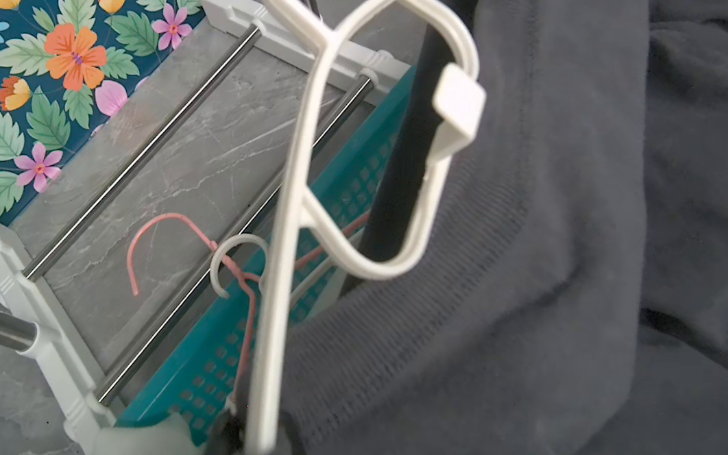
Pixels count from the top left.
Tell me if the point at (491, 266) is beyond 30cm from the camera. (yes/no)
no
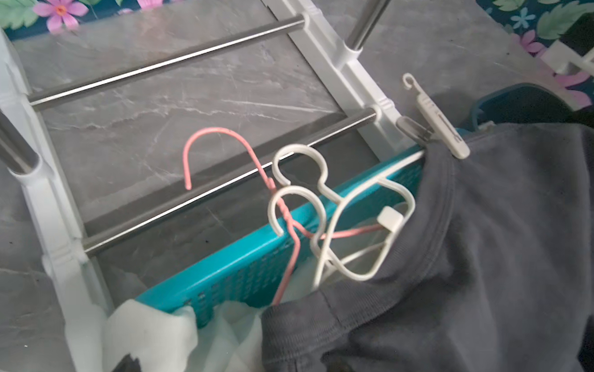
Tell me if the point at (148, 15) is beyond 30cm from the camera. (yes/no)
yes
